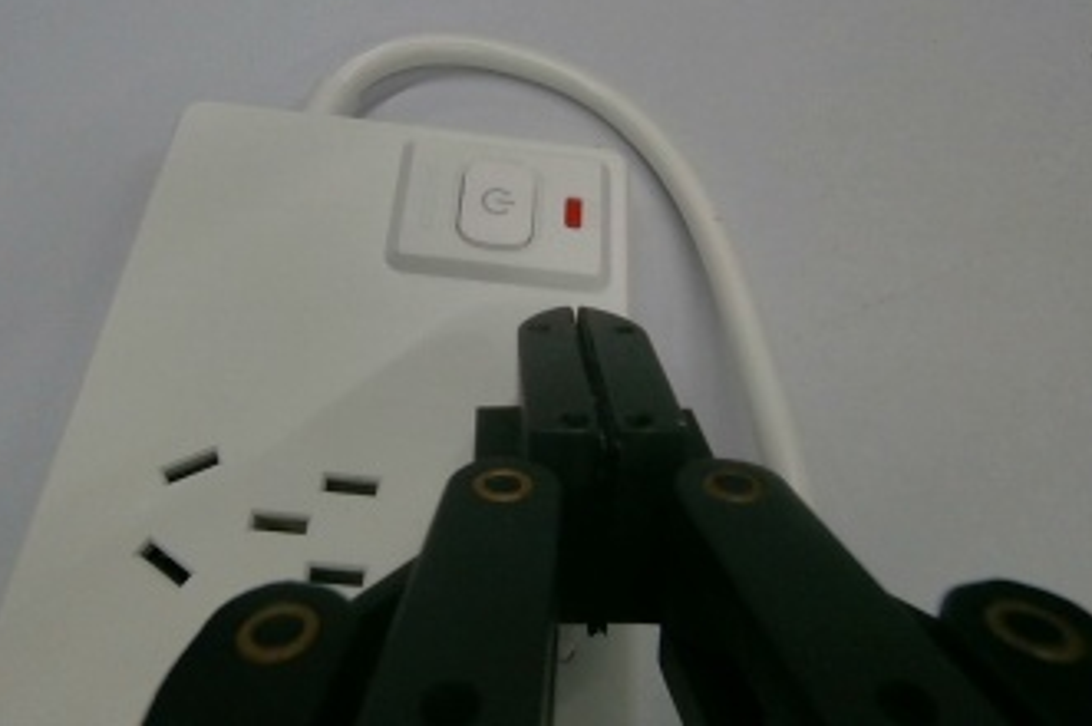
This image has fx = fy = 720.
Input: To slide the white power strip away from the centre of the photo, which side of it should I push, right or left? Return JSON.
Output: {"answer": "right"}
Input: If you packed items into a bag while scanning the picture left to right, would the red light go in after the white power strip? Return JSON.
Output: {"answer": "yes"}
